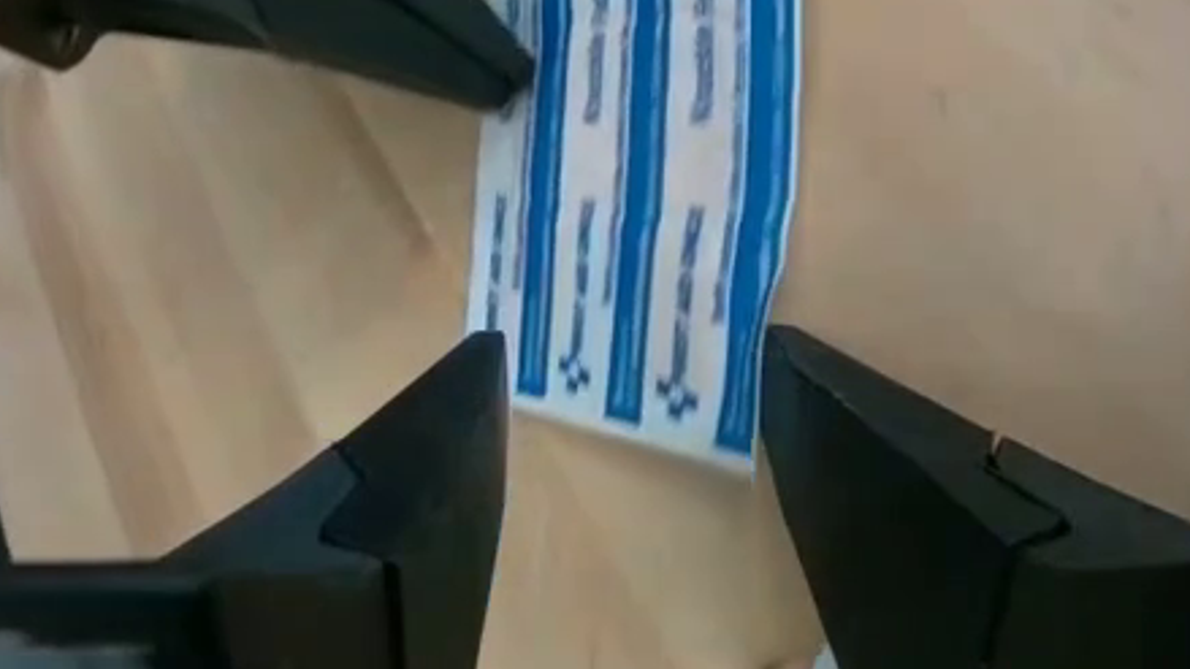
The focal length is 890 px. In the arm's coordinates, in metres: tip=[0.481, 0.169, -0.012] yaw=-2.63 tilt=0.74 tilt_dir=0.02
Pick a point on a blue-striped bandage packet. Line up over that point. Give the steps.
Blue-striped bandage packet: at (635, 190)
Where the gripper would land: (703, 371)
Offset right in the picture ≈ -0.009 m
Offset up in the picture ≈ 0.023 m
Picture right, in the arm's axes = (cos(yaw), sin(yaw)) = (cos(-2.63), sin(-2.63)) = (-0.872, -0.490)
Picture up, in the arm's axes = (-sin(yaw), cos(yaw)) = (0.490, -0.872)
Move = offset right × picture right + offset up × picture up = -0.009 × (-0.872, -0.490) + 0.023 × (0.490, -0.872) = (0.019, -0.016) m
New position = tip + move = (0.481, 0.169) + (0.019, -0.016) = (0.500, 0.153) m
Distance to move = √(0.019² + (-0.016)²) = 0.025 m
Lined up to begin with (within 0.02 m)? 0.025 ≥ 0.02, so no
